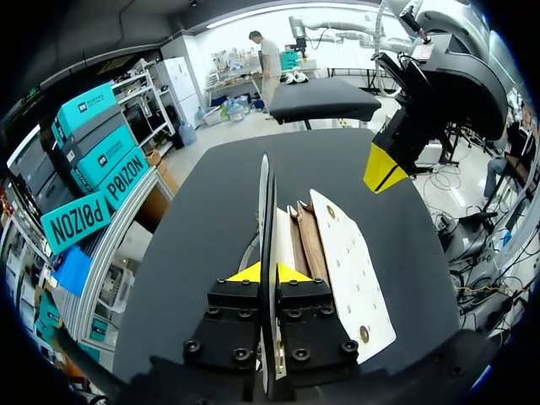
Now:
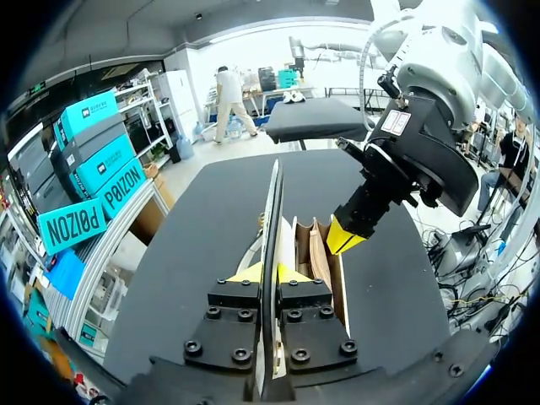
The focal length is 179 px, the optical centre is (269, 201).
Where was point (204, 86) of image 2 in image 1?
[204, 71]
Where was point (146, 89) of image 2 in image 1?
[144, 78]
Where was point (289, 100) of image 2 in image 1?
[292, 81]
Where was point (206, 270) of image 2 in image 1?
[213, 257]
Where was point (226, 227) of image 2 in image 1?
[232, 211]
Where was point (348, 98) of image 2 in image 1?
[352, 78]
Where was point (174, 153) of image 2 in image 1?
[176, 139]
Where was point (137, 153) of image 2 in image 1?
[138, 142]
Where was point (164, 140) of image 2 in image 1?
[166, 127]
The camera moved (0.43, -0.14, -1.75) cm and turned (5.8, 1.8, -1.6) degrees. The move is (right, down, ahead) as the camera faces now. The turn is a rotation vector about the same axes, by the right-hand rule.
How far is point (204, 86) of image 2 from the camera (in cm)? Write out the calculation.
In image 1: (204, 71)
Lens distortion: too large to triangulate
Depth ≈ 392.5 cm
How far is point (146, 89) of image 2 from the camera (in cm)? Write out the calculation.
In image 1: (144, 78)
Lens distortion: too large to triangulate
Depth ≈ 235.7 cm
